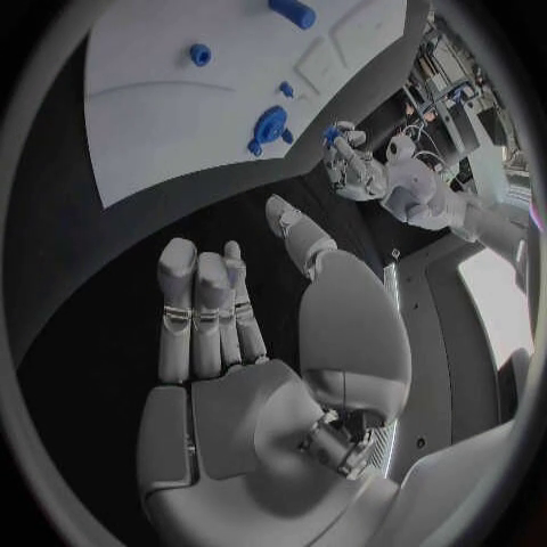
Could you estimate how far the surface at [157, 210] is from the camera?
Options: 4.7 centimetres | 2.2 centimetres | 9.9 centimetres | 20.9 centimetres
20.9 centimetres
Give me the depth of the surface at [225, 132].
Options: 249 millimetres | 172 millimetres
172 millimetres
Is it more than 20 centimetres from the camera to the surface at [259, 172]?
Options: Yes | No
Yes
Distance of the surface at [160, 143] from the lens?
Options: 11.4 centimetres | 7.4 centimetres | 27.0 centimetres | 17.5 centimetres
11.4 centimetres
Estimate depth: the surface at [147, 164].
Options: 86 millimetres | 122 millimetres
122 millimetres
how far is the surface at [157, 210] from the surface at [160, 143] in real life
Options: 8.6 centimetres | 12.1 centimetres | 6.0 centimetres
12.1 centimetres
